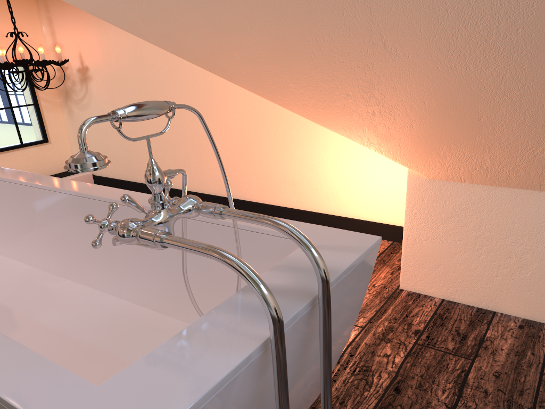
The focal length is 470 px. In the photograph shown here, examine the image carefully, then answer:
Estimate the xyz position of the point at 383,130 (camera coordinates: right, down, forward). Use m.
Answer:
(0.42, -0.35, 1.78)

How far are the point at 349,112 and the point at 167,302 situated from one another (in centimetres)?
95

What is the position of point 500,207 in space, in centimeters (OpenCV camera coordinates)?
(88, -6, 182)

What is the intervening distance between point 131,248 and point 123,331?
0.27 m

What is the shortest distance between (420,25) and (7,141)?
347cm

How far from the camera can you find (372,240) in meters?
1.12

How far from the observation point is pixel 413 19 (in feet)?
4.34

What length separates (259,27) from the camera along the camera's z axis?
1.59 metres

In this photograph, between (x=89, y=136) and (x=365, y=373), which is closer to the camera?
(x=365, y=373)

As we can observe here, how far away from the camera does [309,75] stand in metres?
1.69

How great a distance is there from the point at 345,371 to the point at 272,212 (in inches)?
62.8

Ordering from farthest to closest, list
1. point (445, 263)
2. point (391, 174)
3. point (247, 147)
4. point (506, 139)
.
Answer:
point (247, 147) → point (391, 174) → point (445, 263) → point (506, 139)

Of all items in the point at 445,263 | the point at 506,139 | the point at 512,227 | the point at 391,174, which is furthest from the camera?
the point at 391,174

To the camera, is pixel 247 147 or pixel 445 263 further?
pixel 247 147

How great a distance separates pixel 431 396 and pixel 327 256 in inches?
32.7

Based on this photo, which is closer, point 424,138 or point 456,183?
point 424,138

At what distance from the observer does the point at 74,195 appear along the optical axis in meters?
1.65

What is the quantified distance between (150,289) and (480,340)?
1262 millimetres

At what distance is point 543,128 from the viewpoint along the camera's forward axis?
1457 mm

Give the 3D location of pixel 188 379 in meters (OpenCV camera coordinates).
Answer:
(-0.12, 0.23, 0.69)

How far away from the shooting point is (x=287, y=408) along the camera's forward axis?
2.67 ft

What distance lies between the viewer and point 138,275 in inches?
63.0

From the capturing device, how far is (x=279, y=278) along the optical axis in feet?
3.15
